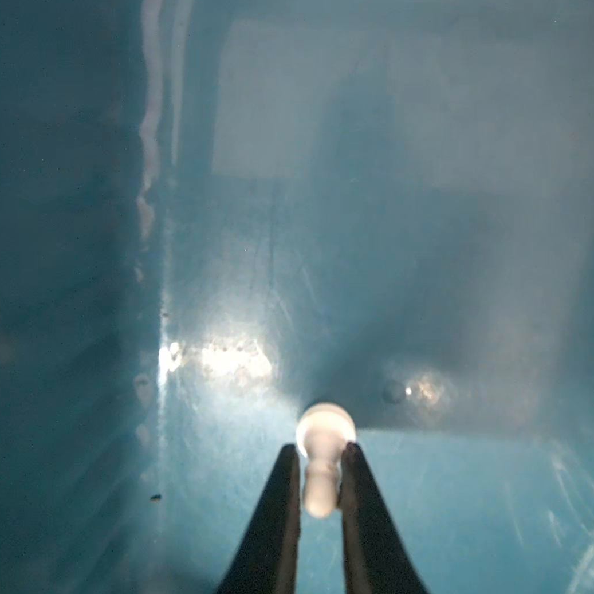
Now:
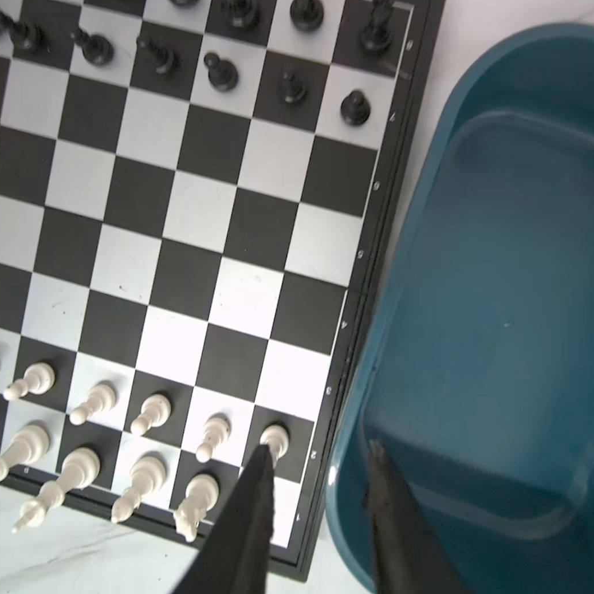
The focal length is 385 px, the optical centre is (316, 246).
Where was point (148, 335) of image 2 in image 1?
out of view
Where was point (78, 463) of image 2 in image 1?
out of view
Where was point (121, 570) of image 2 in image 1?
out of view
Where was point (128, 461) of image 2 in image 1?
out of view
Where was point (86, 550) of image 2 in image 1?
out of view
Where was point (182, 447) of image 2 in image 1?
out of view
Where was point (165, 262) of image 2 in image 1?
out of view
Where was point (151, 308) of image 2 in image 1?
out of view
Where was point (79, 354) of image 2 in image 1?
out of view
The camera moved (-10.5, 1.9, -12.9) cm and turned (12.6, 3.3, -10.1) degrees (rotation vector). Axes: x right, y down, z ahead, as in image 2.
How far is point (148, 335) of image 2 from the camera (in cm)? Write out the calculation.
Same point in image 1: out of view, so can't triangulate
Depth ≈ 21.9 cm
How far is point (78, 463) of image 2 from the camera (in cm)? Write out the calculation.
Same point in image 1: out of view, so can't triangulate
Depth ≈ 21.5 cm
